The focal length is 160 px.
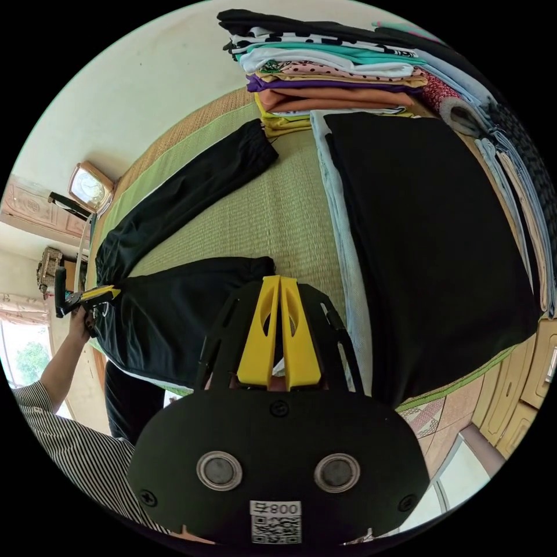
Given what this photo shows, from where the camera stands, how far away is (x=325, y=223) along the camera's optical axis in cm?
19.0

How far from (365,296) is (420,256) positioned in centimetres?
5.7

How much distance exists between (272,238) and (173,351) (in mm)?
243

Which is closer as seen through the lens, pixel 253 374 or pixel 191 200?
pixel 253 374

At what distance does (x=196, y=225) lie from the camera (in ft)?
0.834

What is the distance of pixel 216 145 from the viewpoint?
26.1 cm

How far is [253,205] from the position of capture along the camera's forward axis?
8.81 inches

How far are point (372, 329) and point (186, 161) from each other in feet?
1.687

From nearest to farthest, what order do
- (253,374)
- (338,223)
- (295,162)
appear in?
(253,374) → (338,223) → (295,162)

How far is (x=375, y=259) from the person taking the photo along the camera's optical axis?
114mm

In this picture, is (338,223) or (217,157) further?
(217,157)

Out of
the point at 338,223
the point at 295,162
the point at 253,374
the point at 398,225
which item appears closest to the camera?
the point at 253,374

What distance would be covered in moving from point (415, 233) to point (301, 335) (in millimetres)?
118

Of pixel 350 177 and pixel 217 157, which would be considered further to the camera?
pixel 217 157

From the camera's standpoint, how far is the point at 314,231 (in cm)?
19.2

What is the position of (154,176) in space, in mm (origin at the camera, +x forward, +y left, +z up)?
(357, 402, 340)

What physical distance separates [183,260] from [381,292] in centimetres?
29.1

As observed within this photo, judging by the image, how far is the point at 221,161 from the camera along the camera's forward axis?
0.816ft

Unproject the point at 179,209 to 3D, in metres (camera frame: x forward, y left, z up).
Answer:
(0.266, 0.200, 0.146)

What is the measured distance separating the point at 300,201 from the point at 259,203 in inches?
2.44

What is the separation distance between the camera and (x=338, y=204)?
15.3 cm

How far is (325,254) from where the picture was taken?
185 mm

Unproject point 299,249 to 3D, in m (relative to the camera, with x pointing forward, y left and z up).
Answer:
(0.195, -0.022, 0.042)
